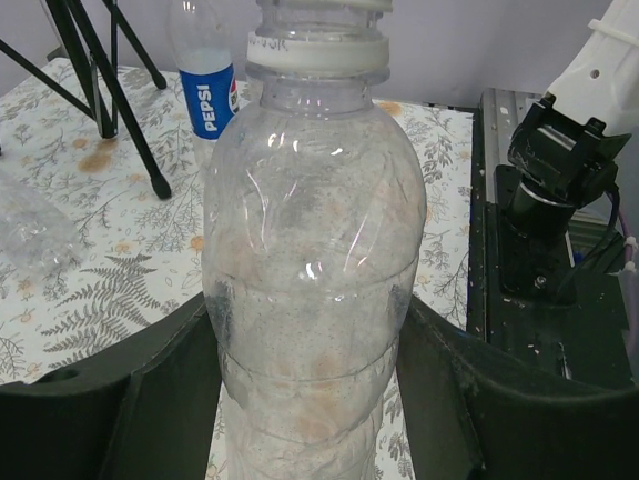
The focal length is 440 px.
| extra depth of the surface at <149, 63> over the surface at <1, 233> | 17.0 cm |
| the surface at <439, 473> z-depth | 9.0 cm |
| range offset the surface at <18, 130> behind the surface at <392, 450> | 27.4 cm |
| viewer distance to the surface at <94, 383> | 6.7 cm |
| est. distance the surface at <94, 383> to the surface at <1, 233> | 50.4 cm |
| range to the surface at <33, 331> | 38.8 cm |
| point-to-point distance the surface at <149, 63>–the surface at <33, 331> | 42.1 cm |
